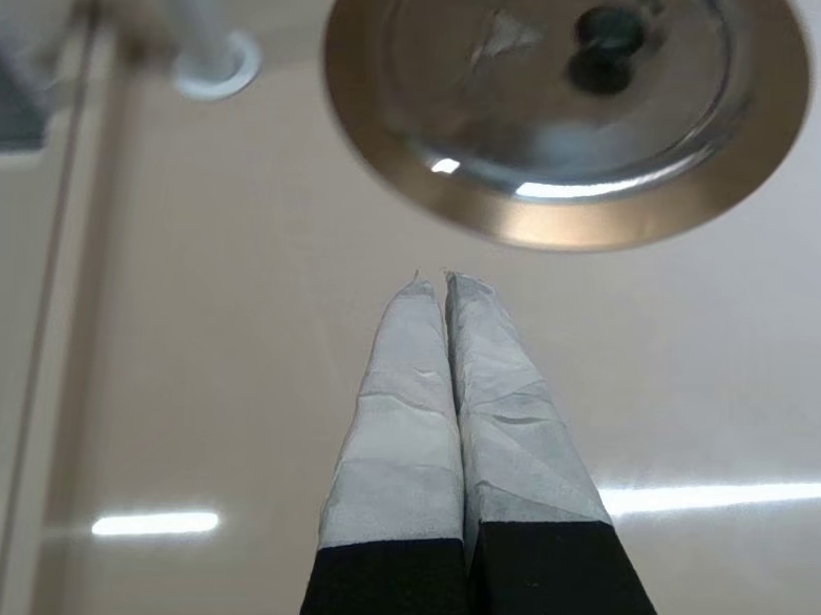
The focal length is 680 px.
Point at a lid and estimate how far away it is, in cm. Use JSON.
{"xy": [550, 80], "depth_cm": 42.5}
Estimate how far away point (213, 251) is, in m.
0.402
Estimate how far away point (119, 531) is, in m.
0.340
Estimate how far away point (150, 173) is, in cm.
42.7
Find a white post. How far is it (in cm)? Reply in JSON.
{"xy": [218, 59], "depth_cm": 43.3}
